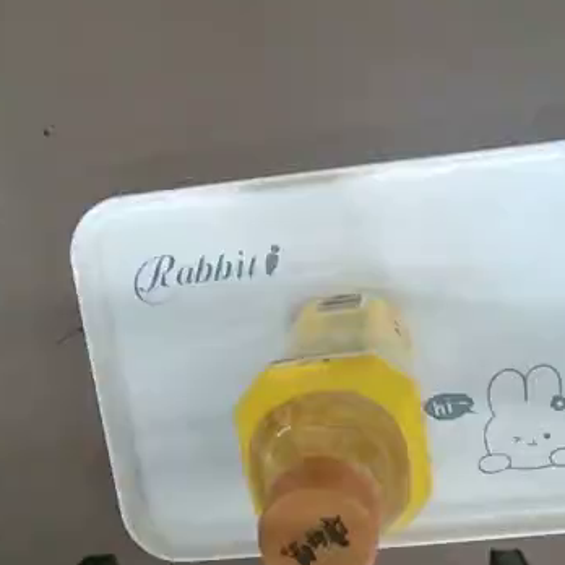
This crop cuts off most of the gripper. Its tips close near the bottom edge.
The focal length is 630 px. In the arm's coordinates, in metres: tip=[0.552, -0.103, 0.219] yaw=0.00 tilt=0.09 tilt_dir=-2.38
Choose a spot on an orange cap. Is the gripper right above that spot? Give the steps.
Orange cap: at (319, 546)
Spot straight below the gripper: (310, 555)
Error right in the image ≈ 0.003 m
Error up in the image ≈ 0.006 m
Image right, in the arm's axes = (cos(yaw), sin(yaw)) = (cos(0.00), sin(0.00)) = (1.000, 0.000)
Image up, in the arm's axes = (-sin(yaw), cos(yaw)) = (0.000, 1.000)
Move = error right · image right + error up · image up = 0.003 · (1.000, 0.000) + 0.006 · (0.000, 1.000) = (0.003, 0.006) m
Target = tip + move = (0.552, -0.103) + (0.003, 0.006) = (0.555, -0.097) m
Distance to move = √(0.003² + 0.006²) = 0.007 m
Lined up (within 0.02 m)? 0.007 < 0.02, so yes
